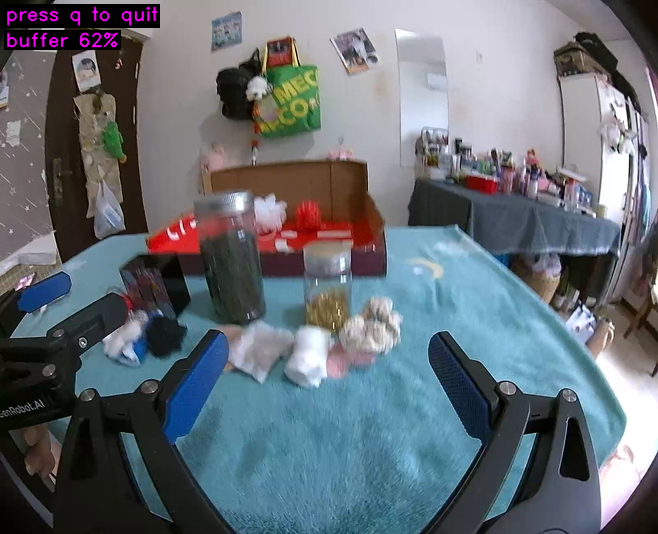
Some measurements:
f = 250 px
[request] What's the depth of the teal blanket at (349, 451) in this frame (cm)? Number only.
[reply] 12.0
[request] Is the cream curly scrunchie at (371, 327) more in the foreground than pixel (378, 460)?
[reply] No.
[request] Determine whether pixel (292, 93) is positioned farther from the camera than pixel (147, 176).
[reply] No.
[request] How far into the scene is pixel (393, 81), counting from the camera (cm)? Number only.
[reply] 110.6
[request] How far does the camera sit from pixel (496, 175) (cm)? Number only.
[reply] 110.3
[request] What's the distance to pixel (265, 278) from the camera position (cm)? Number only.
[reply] 33.1
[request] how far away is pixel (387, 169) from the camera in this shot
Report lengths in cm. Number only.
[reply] 132.0
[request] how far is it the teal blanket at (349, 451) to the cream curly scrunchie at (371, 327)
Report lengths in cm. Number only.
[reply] 9.6
